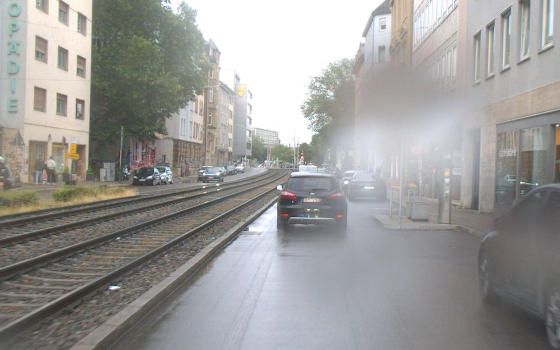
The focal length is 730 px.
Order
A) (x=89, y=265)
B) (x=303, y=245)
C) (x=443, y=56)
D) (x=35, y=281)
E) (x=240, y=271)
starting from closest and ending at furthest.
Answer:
1. (x=35, y=281)
2. (x=240, y=271)
3. (x=89, y=265)
4. (x=303, y=245)
5. (x=443, y=56)

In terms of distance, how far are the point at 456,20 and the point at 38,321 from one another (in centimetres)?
2647

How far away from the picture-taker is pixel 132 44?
63899 millimetres

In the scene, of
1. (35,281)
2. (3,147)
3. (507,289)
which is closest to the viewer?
(507,289)

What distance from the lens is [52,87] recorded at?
52.2 meters

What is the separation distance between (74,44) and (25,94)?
10322 millimetres

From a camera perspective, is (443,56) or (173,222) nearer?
(173,222)

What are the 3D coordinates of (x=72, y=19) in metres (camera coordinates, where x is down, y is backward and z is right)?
(-11.25, -56.31, -15.67)

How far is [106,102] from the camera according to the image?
64.7 meters

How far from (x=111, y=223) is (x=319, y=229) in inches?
253

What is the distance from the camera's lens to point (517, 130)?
22157 mm

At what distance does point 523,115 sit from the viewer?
21.5m

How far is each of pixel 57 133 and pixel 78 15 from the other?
32.4ft

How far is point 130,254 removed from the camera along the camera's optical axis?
14.2m

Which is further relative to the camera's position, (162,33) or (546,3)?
(162,33)

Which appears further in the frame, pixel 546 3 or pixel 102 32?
pixel 102 32

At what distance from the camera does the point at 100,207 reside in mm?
25220

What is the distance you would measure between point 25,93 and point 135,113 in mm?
17648

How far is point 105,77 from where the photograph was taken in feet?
211

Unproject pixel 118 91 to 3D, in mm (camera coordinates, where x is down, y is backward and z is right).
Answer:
(-8194, -76033, -16535)

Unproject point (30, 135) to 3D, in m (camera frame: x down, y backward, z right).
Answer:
(-2.45, -48.51, -16.16)

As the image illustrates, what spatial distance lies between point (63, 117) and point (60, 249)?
43.4 m

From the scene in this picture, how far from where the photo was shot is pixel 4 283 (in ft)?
32.6
